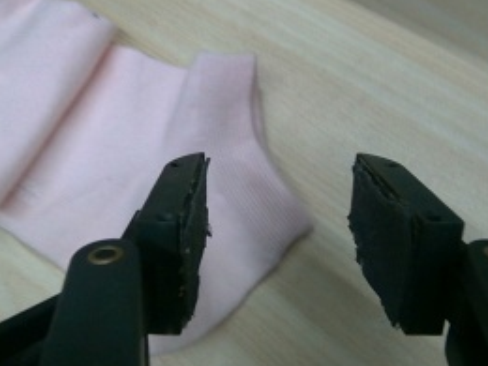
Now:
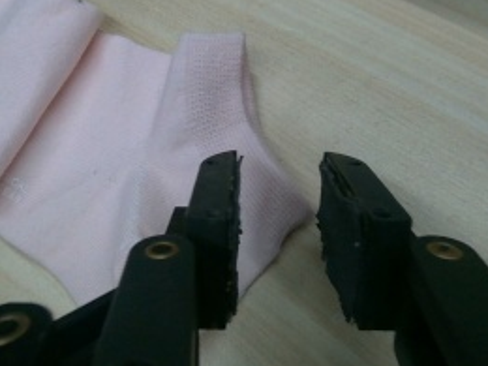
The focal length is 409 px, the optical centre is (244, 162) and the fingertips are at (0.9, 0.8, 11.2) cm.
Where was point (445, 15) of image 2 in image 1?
[433, 40]
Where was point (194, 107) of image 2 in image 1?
[206, 123]
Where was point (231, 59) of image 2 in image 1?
[243, 79]
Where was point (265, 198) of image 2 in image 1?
[268, 207]
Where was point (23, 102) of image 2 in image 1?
[41, 110]
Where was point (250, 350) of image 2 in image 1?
[257, 351]
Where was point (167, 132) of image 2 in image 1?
[179, 144]
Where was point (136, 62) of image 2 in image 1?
[147, 75]
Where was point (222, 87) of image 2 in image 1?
[233, 105]
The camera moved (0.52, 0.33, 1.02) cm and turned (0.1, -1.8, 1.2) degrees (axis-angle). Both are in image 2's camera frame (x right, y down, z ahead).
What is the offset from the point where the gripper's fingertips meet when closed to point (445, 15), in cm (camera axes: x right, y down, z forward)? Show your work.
Same point in image 1: (433, 40)
Lens distortion: small
Corrected for the turn = (433, 40) rotated by (-0.1, 1.8, -1.2) degrees = (446, 35)
Parallax in y = 35 − 15 = 20 px
Pixels from centre = 35 − 162 = -127 px
Depth = (focal length × move down − pixels from centre × move ahead) / parallax = (409 × 0.33 − (-127) × 1.02) / 20 = (134.97 − (-129.54)) / 20 = 264.51 / 20 = 13.2 cm
Right of the camera = (x − centre x) × depth / focal length = (445 − 244) × 13.2 / 409 = 6.5 cm
Down from the camera = (y − centre y) × depth / focal length = (15 − 162) × 13.2 / 409 = -4.7 cm
Offset = (right, down, depth) − fingertips = (6.5, -4.7, 13.2) − (0.9, 0.8, 11.2) = (5.6, -5.5, 2.0) cm
Between the fingers? no
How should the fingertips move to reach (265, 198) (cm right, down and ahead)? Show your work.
Same point in image 1: (268, 207)
Lens distortion: small, but the parallax is too slight for a reliable depth
Depth ≈ 11.9 cm
Right of the camera = (x − centre x) × depth / focal length = (265 − 244) × 11.9 / 409 = 0.6 cm
Down from the camera = (y − centre y) × depth / focal length = (198 − 162) × 11.9 / 409 = 1.0 cm
Offset = (right, down, depth) − fingertips = (0.6, 1.0, 11.9) − (0.9, 0.8, 11.2) = (-0.3, 0.2, 0.7) cm
Between the fingers? maybe
